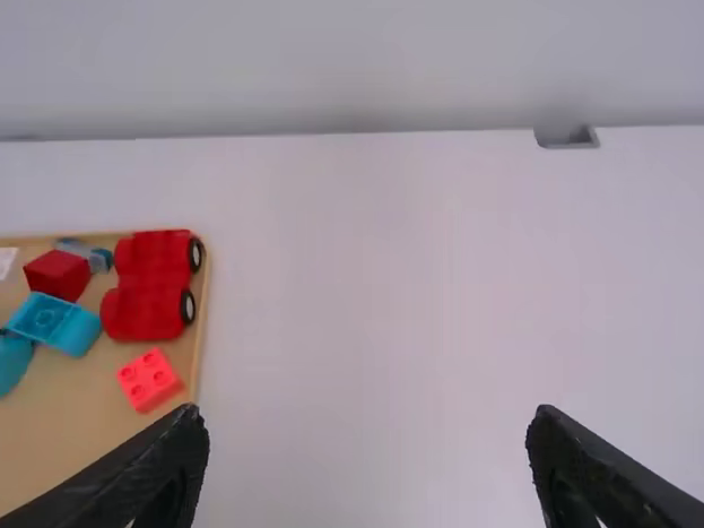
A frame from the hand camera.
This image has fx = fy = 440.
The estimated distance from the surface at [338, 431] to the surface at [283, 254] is 15.4 cm.
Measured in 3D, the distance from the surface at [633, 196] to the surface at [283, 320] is 35.0 cm.
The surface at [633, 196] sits 41.7 cm from the camera.
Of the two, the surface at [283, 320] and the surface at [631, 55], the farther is the surface at [631, 55].
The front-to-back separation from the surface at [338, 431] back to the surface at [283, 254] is 7.8 cm.
